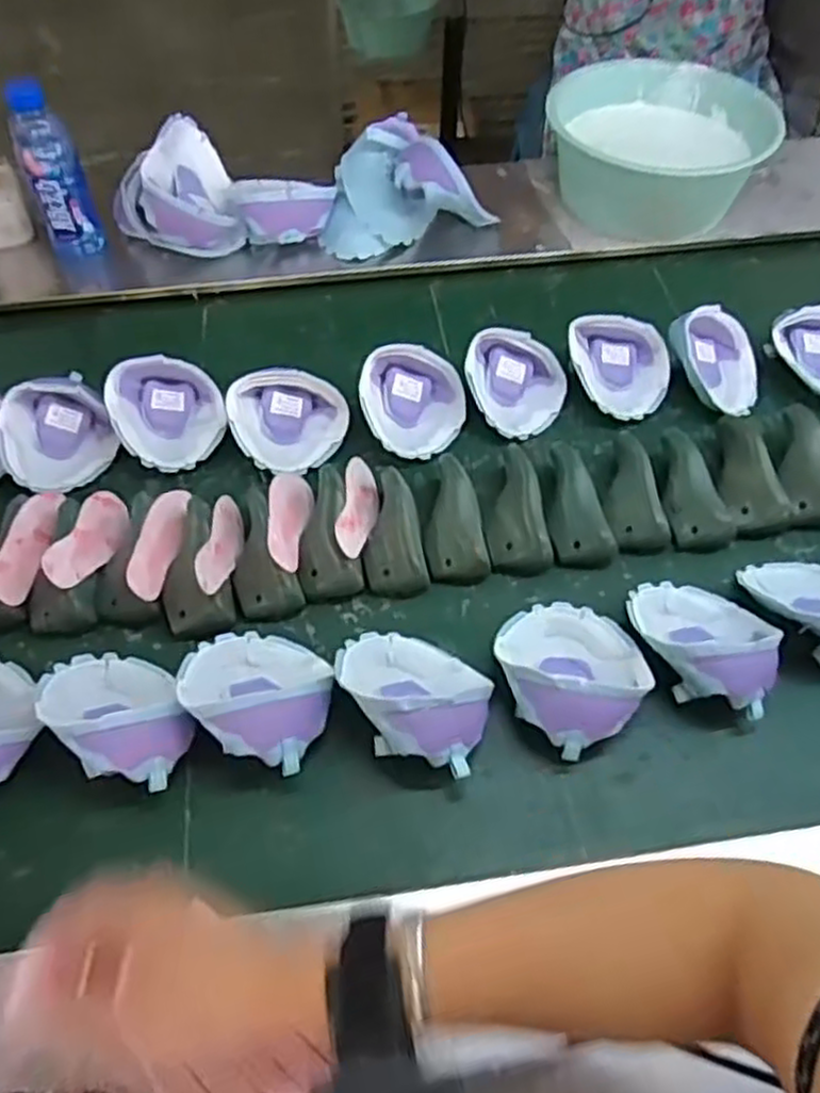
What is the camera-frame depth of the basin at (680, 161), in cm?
115.0
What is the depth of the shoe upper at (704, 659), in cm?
69.4
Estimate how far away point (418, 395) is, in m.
0.84
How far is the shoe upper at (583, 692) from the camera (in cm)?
67.2
